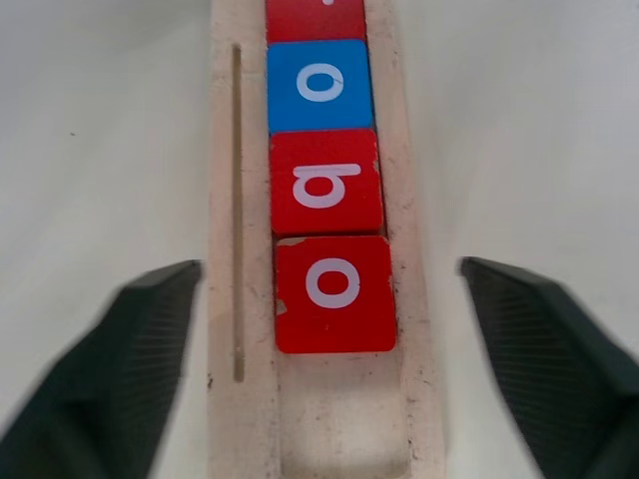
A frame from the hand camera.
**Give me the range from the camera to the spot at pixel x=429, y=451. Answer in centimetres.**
I'd say 9.9 cm.

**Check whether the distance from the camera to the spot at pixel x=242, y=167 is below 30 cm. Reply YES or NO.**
YES

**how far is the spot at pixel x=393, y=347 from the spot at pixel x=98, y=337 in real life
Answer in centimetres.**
6.9 cm or so.

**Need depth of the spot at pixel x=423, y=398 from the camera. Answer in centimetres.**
That's 10.2 cm.

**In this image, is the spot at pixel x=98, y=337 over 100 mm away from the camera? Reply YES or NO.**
NO

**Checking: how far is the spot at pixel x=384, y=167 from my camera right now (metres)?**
0.113 m, roughly.

